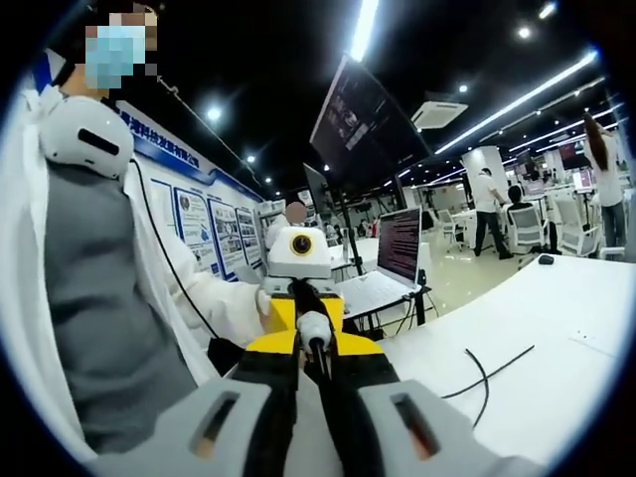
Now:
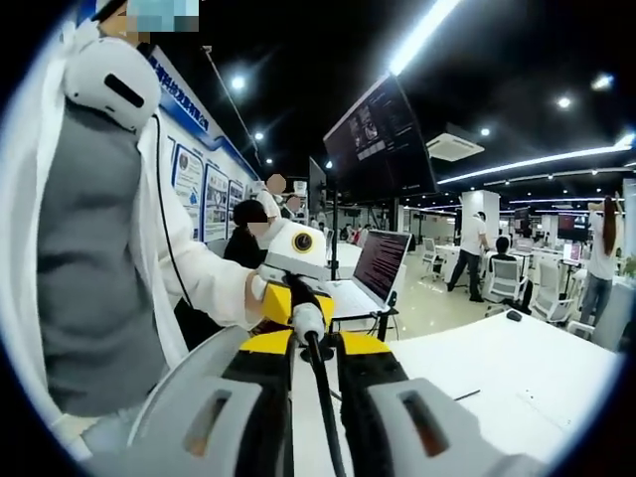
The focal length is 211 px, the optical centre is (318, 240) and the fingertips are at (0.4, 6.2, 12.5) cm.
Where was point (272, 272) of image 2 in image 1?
[277, 283]
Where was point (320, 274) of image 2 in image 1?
[329, 273]
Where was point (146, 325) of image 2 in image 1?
[172, 358]
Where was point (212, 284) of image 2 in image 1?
[224, 309]
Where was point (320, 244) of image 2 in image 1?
[319, 242]
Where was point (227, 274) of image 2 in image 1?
[236, 296]
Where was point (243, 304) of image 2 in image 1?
[260, 323]
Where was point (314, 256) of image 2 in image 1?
[317, 256]
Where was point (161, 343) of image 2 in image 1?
[192, 375]
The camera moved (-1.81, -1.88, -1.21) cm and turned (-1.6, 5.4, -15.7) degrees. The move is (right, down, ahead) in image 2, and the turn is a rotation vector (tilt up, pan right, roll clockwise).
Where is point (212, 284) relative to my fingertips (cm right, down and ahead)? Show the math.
Match in image 1: (224, 309)
Lens distortion: too large to triangulate
Estimated depth ~ 31.4 cm
Right of the camera ~ -17.7 cm
Down from the camera ~ 7.4 cm
Offset = (right, down, depth) - fingertips = (-17.7, 7.4, 31.4) - (0.4, 6.2, 12.5) = (-18.1, 1.2, 18.9) cm
Between the fingers? no
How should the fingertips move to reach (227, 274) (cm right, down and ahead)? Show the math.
Match in image 1: (236, 296)
Lens distortion: too large to triangulate
Estimated depth ~ 32.6 cm
Right of the camera ~ -15.2 cm
Down from the camera ~ 5.8 cm
Offset = (right, down, depth) - fingertips = (-15.2, 5.8, 32.6) - (0.4, 6.2, 12.5) = (-15.6, -0.4, 20.1) cm
Between the fingers? no
